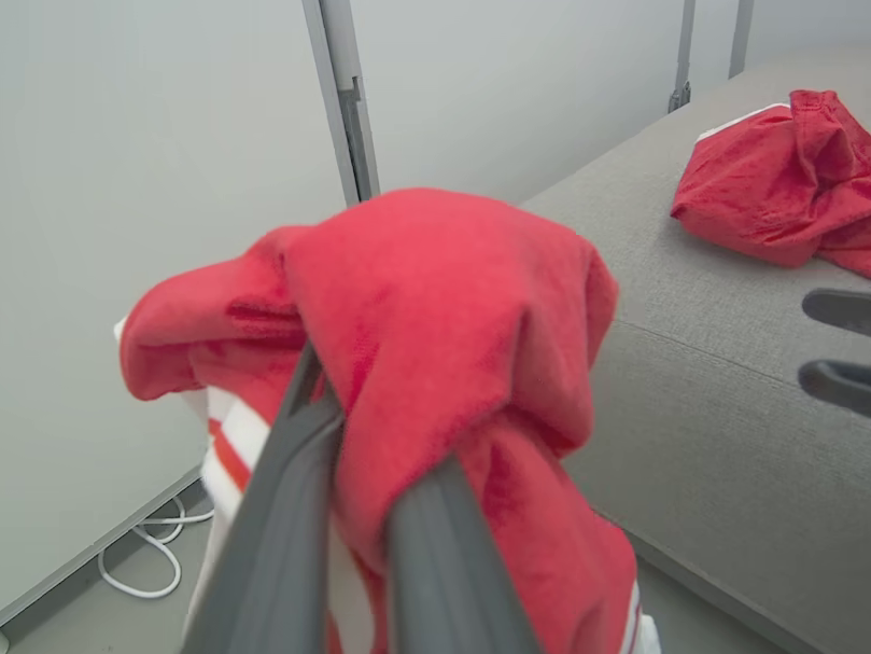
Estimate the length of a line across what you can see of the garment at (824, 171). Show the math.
Physical size ≈ 12.4 cm
Opposite edges: (806, 260), (840, 101)
Size in the image = √((840 − 806)² + (260 − 101)²) = 163 px
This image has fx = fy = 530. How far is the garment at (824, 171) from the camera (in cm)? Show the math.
Depth = focal length × physical size / size in the image = 530 × 12.4 / 163 = 40.3 cm
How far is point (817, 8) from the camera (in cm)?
111.8
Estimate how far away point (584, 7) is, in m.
1.048
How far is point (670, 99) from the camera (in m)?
1.429
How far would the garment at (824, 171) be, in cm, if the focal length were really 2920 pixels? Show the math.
Depth = focal length × physical size / size in the image = 2920 × 12.4 / 163 = 222.1 cm
